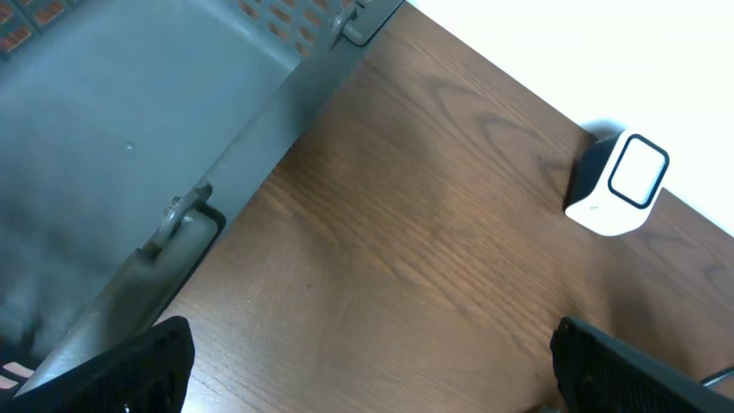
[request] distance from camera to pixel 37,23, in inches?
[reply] 13.9 in
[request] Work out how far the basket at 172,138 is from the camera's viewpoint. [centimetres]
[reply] 38.1 cm
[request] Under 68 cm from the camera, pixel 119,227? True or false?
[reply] true
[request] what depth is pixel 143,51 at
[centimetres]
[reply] 39.2 cm
